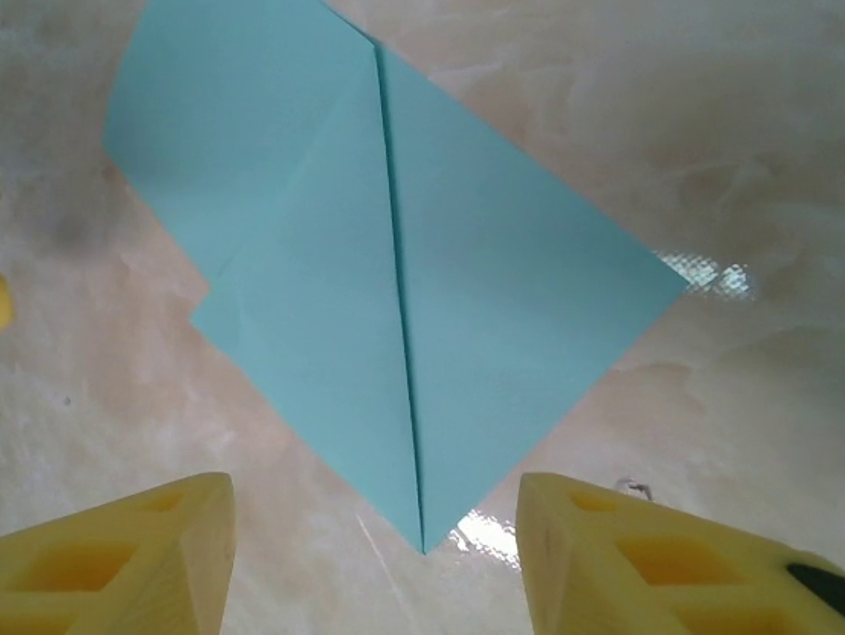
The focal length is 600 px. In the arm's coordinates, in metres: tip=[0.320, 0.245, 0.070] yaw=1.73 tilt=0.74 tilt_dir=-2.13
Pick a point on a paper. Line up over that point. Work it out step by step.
Paper: pixel (423, 298)
Going straight down, the gripper lands at: (518, 424)
Gap right in the picture ≈ -0.025 m
Gap up in the picture ≈ 0.029 m
Picture right, in the arm's axes = (cos(yaw), sin(yaw)) = (cos(1.73), sin(1.73)) = (-0.159, 0.987)
Picture up, in the arm's axes = (-sin(yaw), cos(yaw)) = (-0.987, -0.159)
Move = gap right · picture right + gap up · picture up = -0.025 · (-0.159, 0.987) + 0.029 · (-0.987, -0.159) = (-0.025, -0.029) m
New position = tip + move = (0.320, 0.245) + (-0.025, -0.029) = (0.295, 0.216) m
Length of the move = √((-0.025)² + (-0.029)²) = 0.038 m
Lined up before moving (within 0.02 m)? 0.038 ≥ 0.02, so no
